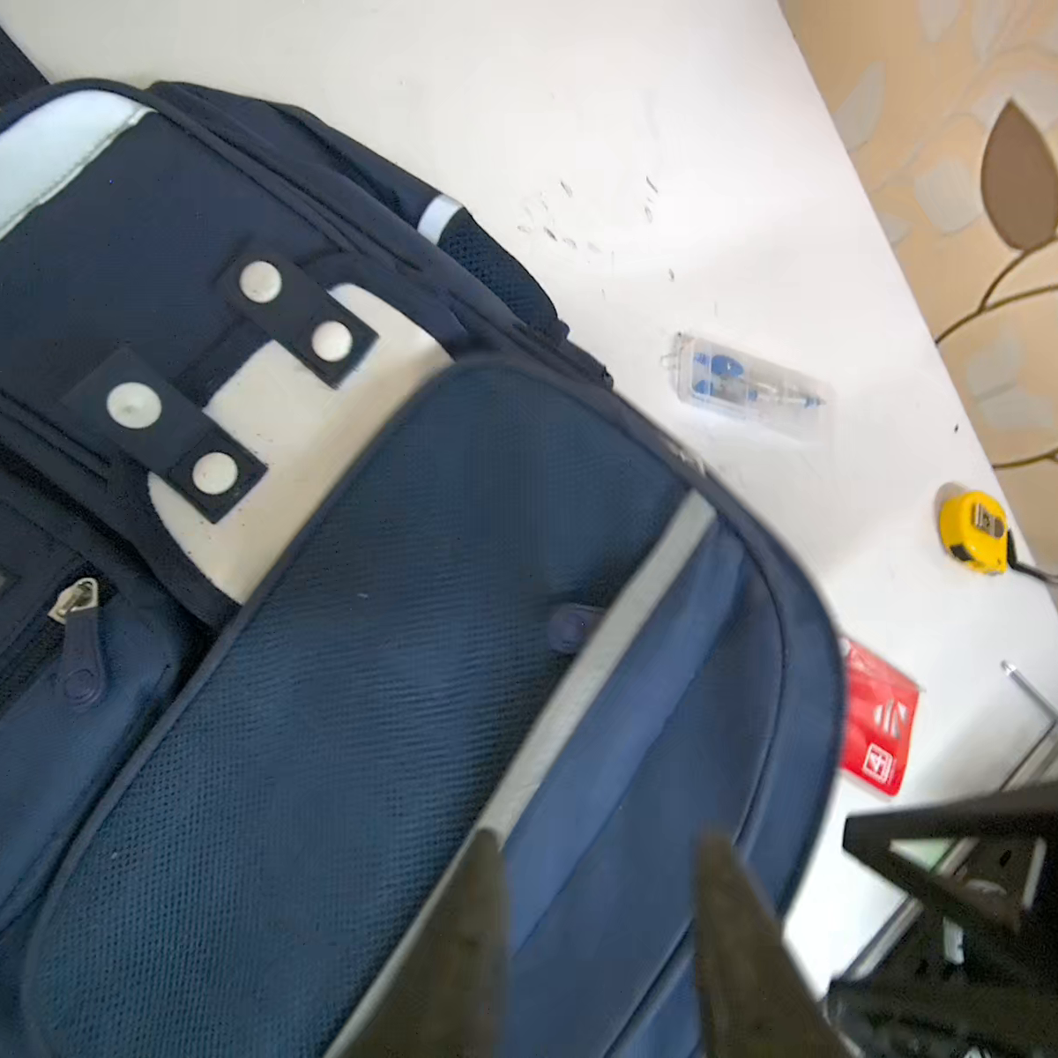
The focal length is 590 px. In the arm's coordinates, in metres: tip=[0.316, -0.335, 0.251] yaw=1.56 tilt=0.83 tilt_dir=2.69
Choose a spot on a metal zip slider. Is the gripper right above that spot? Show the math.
Metal zip slider: at (78, 600)
Spot straight below the gripper: (445, 781)
Error right in the picture ≈ -0.115 m
Error up in the picture ≈ 0.055 m
Picture right, in the arm's axes = (cos(yaw), sin(yaw)) = (cos(1.56), sin(1.56)) = (0.011, 1.000)
Picture up, in the arm's axes = (-sin(yaw), cos(yaw)) = (-1.000, 0.011)
Move = error right × picture right + error up × picture up = -0.115 × (0.011, 1.000) + 0.055 × (-1.000, 0.011) = (-0.056, -0.114) m
Goal = tip + move = (0.316, -0.335) + (-0.056, -0.114) = (0.260, -0.449) m
Distance to move = √((-0.056)² + (-0.114)²) = 0.127 m
Lined up (within 0.02 m)? 0.127 ≥ 0.02, so no
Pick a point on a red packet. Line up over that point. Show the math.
Red packet: at (882, 692)
Spot straight below the gripper: (445, 781)
Error right in the picture ≈ 0.324 m
Error up in the picture ≈ 0.027 m
Picture right, in the arm's axes = (cos(yaw), sin(yaw)) = (cos(1.56), sin(1.56)) = (0.011, 1.000)
Picture up, in the arm's axes = (-sin(yaw), cos(yaw)) = (-1.000, 0.011)
Move = error right × picture right + error up × picture up = 0.324 × (0.011, 1.000) + 0.027 × (-1.000, 0.011) = (-0.023, 0.324) m
Goal = tip + move = (0.316, -0.335) + (-0.023, 0.324) = (0.293, -0.011) m
Distance to move = √((-0.023)² + 0.324²) = 0.325 m
Lined up before moving (within 0.02 m)? 0.325 ≥ 0.02, so no
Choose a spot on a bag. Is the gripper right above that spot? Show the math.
Bag: at (278, 416)
Spot straight below the gripper: (445, 781)
Error right in the picture ≈ -0.066 m
Error up in the picture ≈ 0.121 m
Picture right, in the arm's axes = (cos(yaw), sin(yaw)) = (cos(1.56), sin(1.56)) = (0.011, 1.000)
Picture up, in the arm's axes = (-sin(yaw), cos(yaw)) = (-1.000, 0.011)
Move = error right × picture right + error up × picture up = -0.066 × (0.011, 1.000) + 0.121 × (-1.000, 0.011) = (-0.122, -0.065) m
Goal = tip + move = (0.316, -0.335) + (-0.122, -0.065) = (0.194, -0.400) m
Distance to move = √((-0.122)² + (-0.065)²) = 0.138 m
Lined up (within 0.02 m)? 0.138 ≥ 0.02, so no
